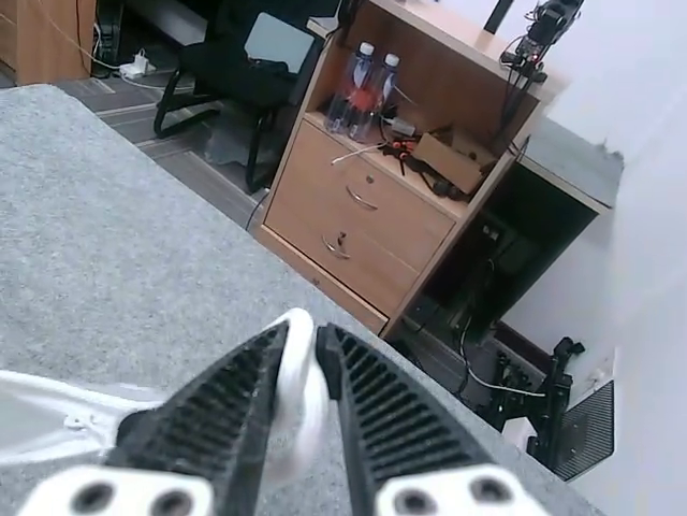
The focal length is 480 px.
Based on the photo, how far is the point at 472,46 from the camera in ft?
3.480

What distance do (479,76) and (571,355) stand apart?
1.021 meters

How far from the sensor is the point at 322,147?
1352 mm

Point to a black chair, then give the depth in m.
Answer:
(231, 75), 1.817 m

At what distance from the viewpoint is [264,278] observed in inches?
23.44

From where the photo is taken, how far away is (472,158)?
128.7 cm

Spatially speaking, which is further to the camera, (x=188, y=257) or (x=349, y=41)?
(x=349, y=41)

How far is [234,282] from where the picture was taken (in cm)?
57.4

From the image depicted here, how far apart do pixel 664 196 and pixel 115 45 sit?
7.732ft

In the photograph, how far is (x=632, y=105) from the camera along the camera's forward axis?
1.403m

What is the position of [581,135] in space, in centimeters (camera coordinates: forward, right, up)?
(150.2, 71.0, 37.9)

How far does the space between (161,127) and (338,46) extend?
3.677 feet

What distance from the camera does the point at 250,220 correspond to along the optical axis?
1.859 m

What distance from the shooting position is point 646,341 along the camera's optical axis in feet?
4.356

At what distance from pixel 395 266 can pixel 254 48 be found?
123.7 cm

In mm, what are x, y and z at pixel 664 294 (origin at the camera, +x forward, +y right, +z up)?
(1431, 923, -104)

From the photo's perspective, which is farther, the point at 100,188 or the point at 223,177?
the point at 223,177

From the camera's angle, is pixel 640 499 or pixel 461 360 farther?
pixel 461 360
